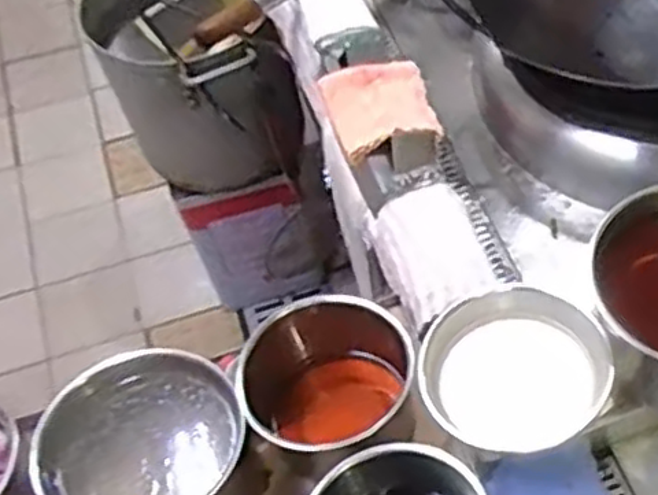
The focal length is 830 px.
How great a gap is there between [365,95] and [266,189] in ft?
2.02

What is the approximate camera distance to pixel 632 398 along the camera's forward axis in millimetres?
765

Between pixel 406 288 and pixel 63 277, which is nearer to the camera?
pixel 406 288

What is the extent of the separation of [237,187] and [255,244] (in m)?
0.15

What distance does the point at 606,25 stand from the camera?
1.06m

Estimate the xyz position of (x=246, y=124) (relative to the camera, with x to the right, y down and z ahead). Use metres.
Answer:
(-0.128, -0.199, 1.483)

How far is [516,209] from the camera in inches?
39.54

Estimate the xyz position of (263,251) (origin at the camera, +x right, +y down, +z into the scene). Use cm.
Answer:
(-12.3, 1.4, 175.0)

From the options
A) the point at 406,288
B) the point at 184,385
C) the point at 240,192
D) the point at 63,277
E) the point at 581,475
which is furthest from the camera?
the point at 63,277

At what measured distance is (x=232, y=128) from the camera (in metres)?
1.49

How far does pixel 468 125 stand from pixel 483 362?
1.496ft

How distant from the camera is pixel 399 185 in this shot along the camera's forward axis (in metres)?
0.96

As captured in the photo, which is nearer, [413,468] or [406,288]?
[413,468]

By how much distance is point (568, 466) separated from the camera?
711 millimetres

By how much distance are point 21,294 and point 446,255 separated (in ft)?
4.76

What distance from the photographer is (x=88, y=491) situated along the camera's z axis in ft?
2.51

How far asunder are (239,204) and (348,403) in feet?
2.83

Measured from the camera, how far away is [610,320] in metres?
0.71

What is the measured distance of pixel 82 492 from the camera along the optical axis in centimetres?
76.7

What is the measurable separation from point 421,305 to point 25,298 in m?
1.43

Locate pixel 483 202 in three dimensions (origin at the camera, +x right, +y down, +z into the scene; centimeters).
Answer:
(18.7, -5.4, 100.7)

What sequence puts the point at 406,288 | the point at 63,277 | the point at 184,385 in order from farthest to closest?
the point at 63,277 → the point at 406,288 → the point at 184,385

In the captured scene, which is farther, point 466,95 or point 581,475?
point 466,95
